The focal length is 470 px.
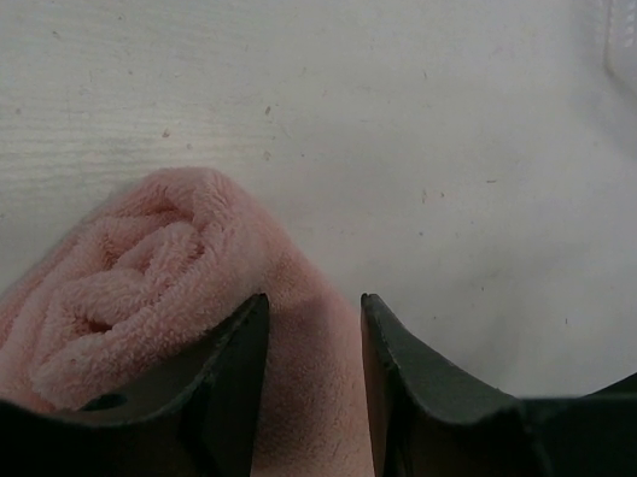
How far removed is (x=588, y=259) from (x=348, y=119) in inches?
10.38

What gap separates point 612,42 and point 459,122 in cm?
21.1

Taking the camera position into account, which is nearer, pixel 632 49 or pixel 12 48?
pixel 12 48

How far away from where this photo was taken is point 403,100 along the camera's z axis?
0.24 m

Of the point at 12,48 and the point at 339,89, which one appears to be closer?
the point at 12,48

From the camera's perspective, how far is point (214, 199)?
142mm

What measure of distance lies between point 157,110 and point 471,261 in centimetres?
19.4

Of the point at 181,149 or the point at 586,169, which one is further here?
the point at 586,169

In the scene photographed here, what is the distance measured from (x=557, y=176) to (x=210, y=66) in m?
0.27

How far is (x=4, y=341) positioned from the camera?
13.7 cm

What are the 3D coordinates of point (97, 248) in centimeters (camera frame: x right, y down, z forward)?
(-6.6, 0.3, 14.4)

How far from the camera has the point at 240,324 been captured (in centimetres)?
11.5

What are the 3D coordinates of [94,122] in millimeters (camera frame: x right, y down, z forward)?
(-74, -38, 157)

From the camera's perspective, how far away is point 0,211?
0.14 metres

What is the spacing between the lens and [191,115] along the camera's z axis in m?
0.17

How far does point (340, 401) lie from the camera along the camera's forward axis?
0.523ft

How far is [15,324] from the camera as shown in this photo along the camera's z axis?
0.14 meters
